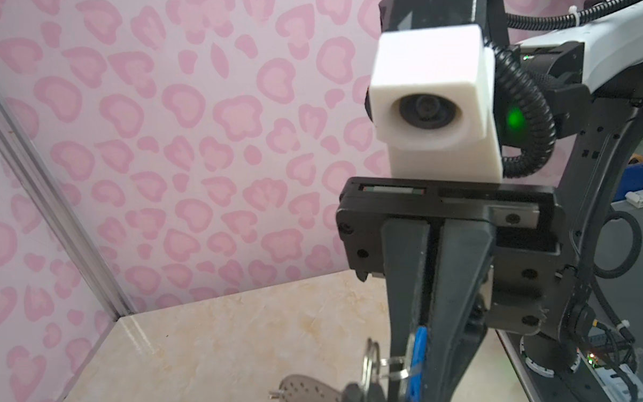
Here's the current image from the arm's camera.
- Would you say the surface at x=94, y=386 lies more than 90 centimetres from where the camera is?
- no
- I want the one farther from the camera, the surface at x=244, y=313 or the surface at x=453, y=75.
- the surface at x=244, y=313
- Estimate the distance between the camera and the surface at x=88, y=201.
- 74.5 centimetres
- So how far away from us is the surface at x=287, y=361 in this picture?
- 57.7 centimetres
